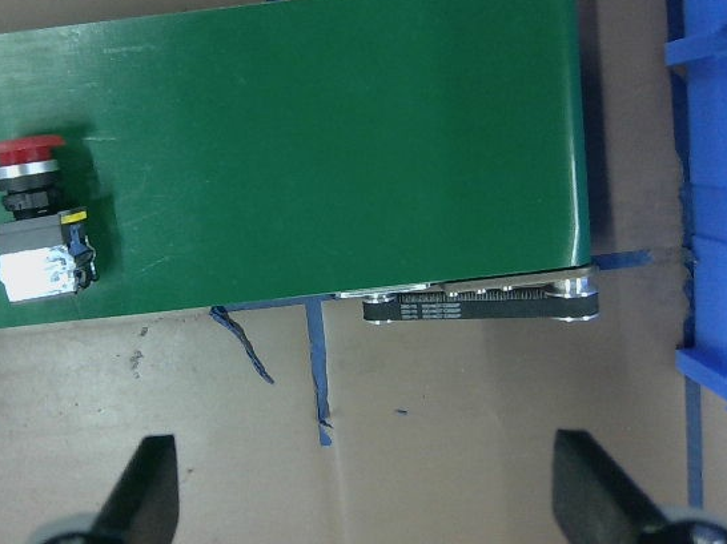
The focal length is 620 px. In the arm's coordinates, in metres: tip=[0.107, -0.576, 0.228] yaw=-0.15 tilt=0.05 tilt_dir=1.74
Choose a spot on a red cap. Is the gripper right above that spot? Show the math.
Red cap: pixel (33, 148)
Where the gripper would land: (341, 291)
Offset right in the picture: about -0.154 m
Offset up in the picture: about 0.090 m
Picture right, in the arm's axes = (cos(yaw), sin(yaw)) = (cos(-0.15), sin(-0.15)) = (0.989, -0.149)
Picture up, in the arm's axes = (-sin(yaw), cos(yaw)) = (0.149, 0.989)
Move = offset right * picture right + offset up * picture up = -0.154 * (0.989, -0.149) + 0.090 * (0.149, 0.989) = (-0.139, 0.112) m
Goal = tip + move = (0.107, -0.576) + (-0.139, 0.112) = (-0.032, -0.464) m
Distance to move = sqrt((-0.139)^2 + 0.112^2) = 0.179 m
Lined up (within 0.02 m)? 0.179 >= 0.02, so no
